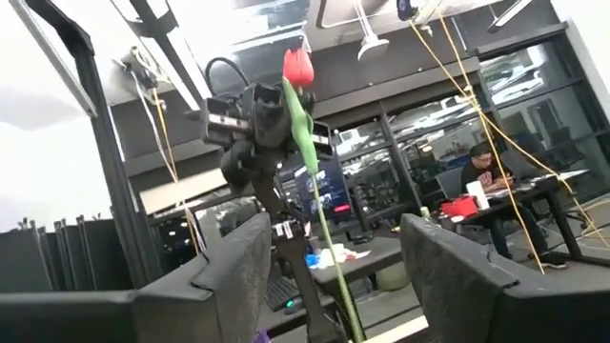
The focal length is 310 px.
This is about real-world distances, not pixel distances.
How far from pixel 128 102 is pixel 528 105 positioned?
17.012ft

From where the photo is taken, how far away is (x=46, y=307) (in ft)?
0.115

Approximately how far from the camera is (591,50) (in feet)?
12.967

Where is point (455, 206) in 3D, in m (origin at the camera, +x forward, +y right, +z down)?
(2.507, 1.167, 0.281)

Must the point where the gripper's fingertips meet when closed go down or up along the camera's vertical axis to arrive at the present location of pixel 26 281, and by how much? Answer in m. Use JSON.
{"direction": "down", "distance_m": 0.701}

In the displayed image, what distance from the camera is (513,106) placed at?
13.977 ft

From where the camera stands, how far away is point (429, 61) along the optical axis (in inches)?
161.27

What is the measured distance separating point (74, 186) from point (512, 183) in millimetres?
4175

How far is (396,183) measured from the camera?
13.453 ft

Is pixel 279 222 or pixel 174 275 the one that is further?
pixel 279 222

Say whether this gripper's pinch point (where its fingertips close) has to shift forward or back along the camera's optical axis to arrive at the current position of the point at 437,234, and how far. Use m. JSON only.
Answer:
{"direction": "back", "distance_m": 0.024}

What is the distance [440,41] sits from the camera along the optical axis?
13.247 ft

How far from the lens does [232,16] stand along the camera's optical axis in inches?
89.01

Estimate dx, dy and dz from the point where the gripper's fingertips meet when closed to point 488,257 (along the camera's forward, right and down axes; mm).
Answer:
(-38, 31, 2)

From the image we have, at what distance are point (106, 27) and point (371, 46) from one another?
2.163 meters

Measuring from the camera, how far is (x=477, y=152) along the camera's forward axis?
139.32 inches

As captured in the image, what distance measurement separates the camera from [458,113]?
4.139 metres

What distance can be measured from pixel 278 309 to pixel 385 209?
2973 mm

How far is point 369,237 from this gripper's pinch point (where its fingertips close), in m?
1.673

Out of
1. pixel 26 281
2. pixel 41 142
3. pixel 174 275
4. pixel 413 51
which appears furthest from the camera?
pixel 413 51

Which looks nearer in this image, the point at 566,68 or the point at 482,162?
the point at 482,162

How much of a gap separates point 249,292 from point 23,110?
3948 mm

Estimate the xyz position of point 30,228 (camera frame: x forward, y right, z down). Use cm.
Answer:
(214.1, -196.1, 39.5)

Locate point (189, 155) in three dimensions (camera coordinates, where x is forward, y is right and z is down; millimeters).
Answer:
(3534, -1398, -182)

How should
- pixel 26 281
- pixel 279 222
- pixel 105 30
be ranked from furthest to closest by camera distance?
pixel 105 30
pixel 26 281
pixel 279 222

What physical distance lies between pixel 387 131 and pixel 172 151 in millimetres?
2669

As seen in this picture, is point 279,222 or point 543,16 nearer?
point 279,222
